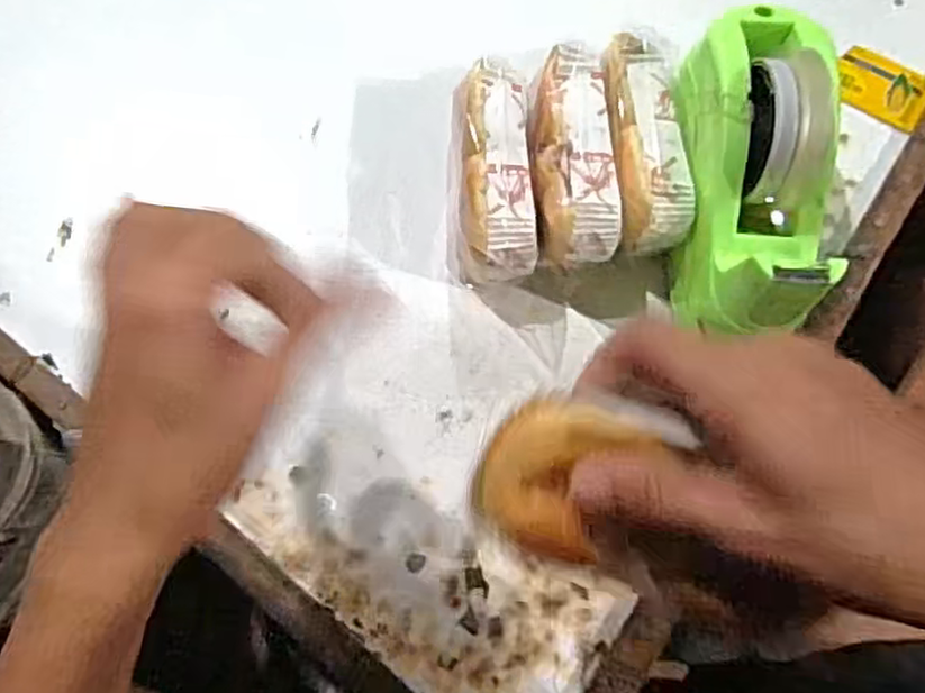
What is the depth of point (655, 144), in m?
0.468
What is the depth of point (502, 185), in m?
0.460
